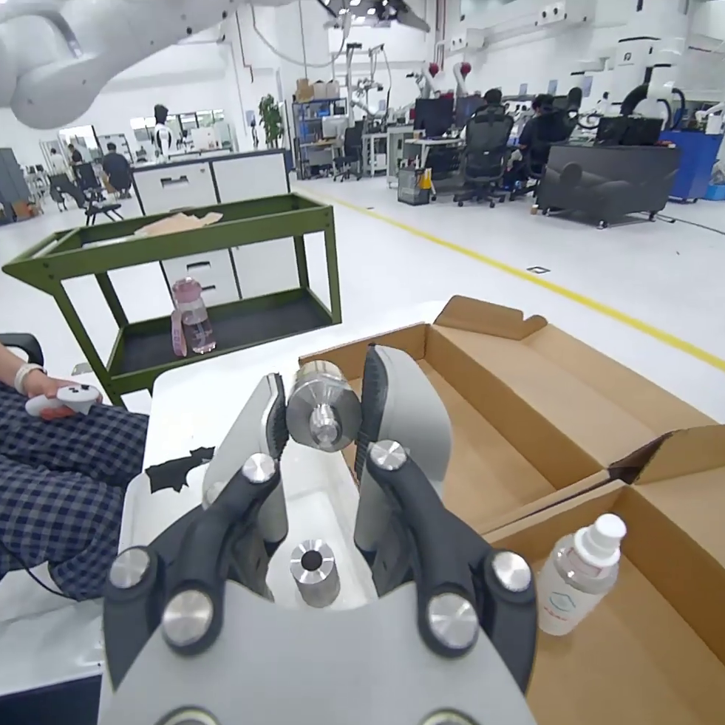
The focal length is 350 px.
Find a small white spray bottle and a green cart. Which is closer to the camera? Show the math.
Small white spray bottle: pixel (574, 584), depth ≈ 21.8 cm
Green cart: pixel (185, 244), depth ≈ 79.5 cm
Depths: 21.8 < 79.5
Answer: small white spray bottle
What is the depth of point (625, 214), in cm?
335.7
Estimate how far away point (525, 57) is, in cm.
538.9
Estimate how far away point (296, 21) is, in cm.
547.8
